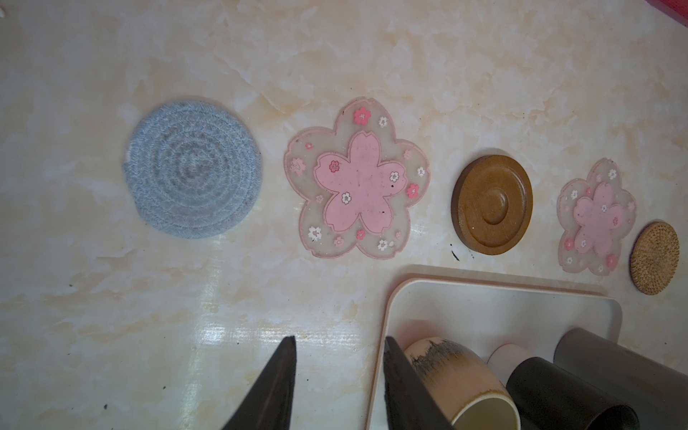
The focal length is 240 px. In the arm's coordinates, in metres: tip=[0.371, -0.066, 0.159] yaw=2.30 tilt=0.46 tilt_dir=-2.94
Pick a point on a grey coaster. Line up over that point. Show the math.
Grey coaster: at (193, 170)
Spot straight below the gripper: (301, 255)
Error right in the image ~ -0.089 m
Error up in the image ~ 0.076 m
Image right, in the arm's axes = (cos(yaw), sin(yaw)) = (cos(2.30), sin(2.30)) = (-0.666, 0.746)
Image up, in the arm's axes = (-sin(yaw), cos(yaw)) = (-0.746, -0.666)
Move = error right * image right + error up * image up = -0.089 * (-0.666, 0.746) + 0.076 * (-0.746, -0.666) = (0.003, -0.117) m
New position = tip + move = (0.371, -0.066) + (0.003, -0.117) = (0.374, -0.183) m
Distance to move = sqrt(0.003**2 + (-0.117)**2) = 0.117 m
Lined up before the move (within 0.02 m)? 0.117 >= 0.02, so no
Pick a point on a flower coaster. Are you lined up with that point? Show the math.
Flower coaster: at (597, 218)
Spot straight below the gripper: (301, 255)
Error right in the image ~ 0.412 m
Error up in the image ~ 0.023 m
Image right, in the arm's axes = (cos(yaw), sin(yaw)) = (cos(2.30), sin(2.30)) = (-0.666, 0.746)
Image up, in the arm's axes = (-sin(yaw), cos(yaw)) = (-0.746, -0.666)
Move = error right * image right + error up * image up = 0.412 * (-0.666, 0.746) + 0.023 * (-0.746, -0.666) = (-0.292, 0.292) m
New position = tip + move = (0.371, -0.066) + (-0.292, 0.292) = (0.079, 0.226) m
Distance to move = sqrt((-0.292)**2 + 0.292**2) = 0.413 m
Lined up (within 0.02 m)? 0.413 >= 0.02, so no
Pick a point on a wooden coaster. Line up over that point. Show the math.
Wooden coaster: at (491, 204)
Spot straight below the gripper: (301, 255)
Error right in the image ~ 0.222 m
Error up in the image ~ 0.044 m
Image right, in the arm's axes = (cos(yaw), sin(yaw)) = (cos(2.30), sin(2.30)) = (-0.666, 0.746)
Image up, in the arm's axes = (-sin(yaw), cos(yaw)) = (-0.746, -0.666)
Move = error right * image right + error up * image up = 0.222 * (-0.666, 0.746) + 0.044 * (-0.746, -0.666) = (-0.181, 0.136) m
New position = tip + move = (0.371, -0.066) + (-0.181, 0.136) = (0.190, 0.070) m
Distance to move = sqrt((-0.181)**2 + 0.136**2) = 0.226 m
Lined up before the move (within 0.02 m)? 0.226 >= 0.02, so no
